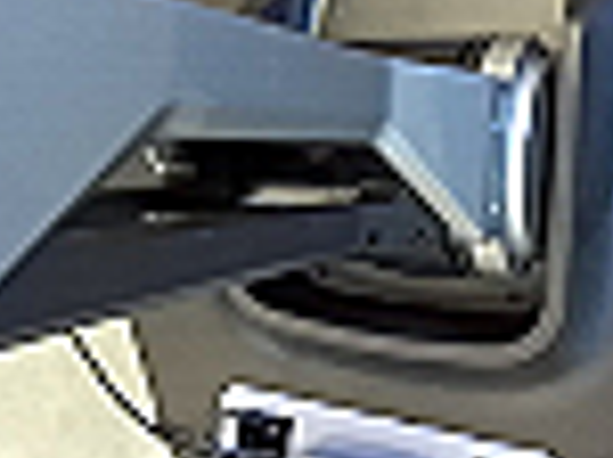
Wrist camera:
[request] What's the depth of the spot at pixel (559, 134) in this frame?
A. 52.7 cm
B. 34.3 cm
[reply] B
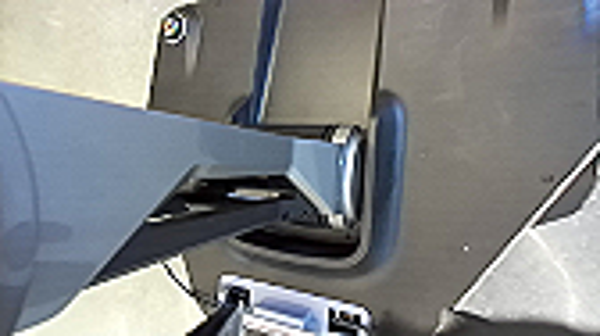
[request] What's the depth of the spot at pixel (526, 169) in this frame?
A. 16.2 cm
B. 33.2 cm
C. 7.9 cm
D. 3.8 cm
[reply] B
